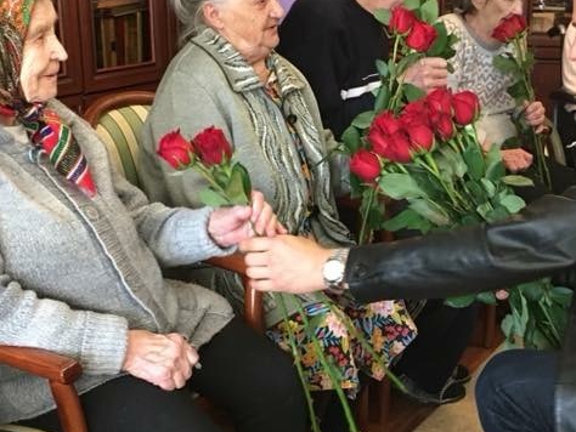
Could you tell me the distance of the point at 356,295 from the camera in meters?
1.50

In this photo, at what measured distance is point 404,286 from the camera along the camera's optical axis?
147cm

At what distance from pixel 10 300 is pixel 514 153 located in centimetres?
157

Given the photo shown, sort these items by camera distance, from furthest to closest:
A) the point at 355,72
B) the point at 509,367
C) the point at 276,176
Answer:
the point at 355,72, the point at 276,176, the point at 509,367

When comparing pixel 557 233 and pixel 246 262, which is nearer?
pixel 557 233

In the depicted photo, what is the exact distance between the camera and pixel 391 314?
6.98 feet

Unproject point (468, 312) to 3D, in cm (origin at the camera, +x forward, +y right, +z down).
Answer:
(246, 44, 24)

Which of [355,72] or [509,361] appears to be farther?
[355,72]

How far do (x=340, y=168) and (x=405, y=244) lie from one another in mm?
861

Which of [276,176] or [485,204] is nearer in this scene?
[485,204]

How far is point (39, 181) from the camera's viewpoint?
5.45 ft

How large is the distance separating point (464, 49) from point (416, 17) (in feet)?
3.34

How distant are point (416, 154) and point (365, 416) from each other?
3.50 feet

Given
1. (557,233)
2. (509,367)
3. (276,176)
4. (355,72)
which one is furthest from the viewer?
(355,72)

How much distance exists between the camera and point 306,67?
2.52m

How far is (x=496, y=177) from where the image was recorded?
1.62 meters

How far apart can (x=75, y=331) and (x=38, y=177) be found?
276mm

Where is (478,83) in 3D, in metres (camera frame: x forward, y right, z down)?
(2.94, 0.56, -0.39)

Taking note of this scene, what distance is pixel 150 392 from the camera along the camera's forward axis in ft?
5.25

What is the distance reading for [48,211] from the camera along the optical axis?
5.31ft

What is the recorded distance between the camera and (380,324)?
2.13 m

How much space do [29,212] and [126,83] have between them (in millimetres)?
1315

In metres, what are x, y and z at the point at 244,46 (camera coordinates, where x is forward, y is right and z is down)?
(2.12, -0.09, -0.35)
